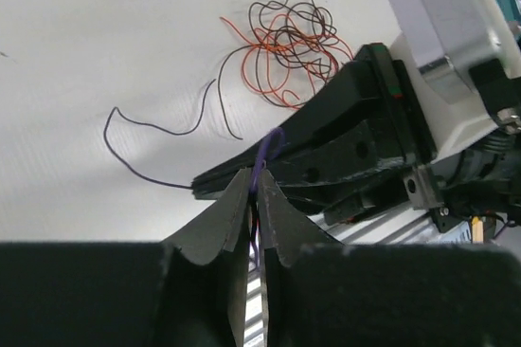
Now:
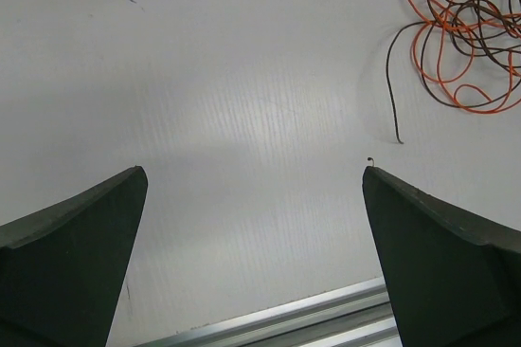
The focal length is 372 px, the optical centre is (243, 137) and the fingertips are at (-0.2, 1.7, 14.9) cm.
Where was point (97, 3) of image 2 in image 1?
out of view
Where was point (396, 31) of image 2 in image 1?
[230, 55]
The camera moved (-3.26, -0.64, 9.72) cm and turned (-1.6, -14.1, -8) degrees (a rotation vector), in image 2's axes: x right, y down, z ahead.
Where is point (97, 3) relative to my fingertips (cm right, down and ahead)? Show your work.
In image 1: out of view, so can't triangulate
Depth ≈ 28.9 cm
Right of the camera = (x - centre x) * depth / focal length = (97 - 243) * 28.9 / 372 = -11.3 cm
Down from the camera = (y - centre y) * depth / focal length = (3 - 137) * 28.9 / 372 = -10.4 cm
From the fingertips = (right, down, depth) - fingertips = (-11.3, -10.4, 28.9) - (-0.2, 1.7, 14.9) = (-11.1, -12.1, 14.0) cm
Would the fingertips close on that exact spot? no
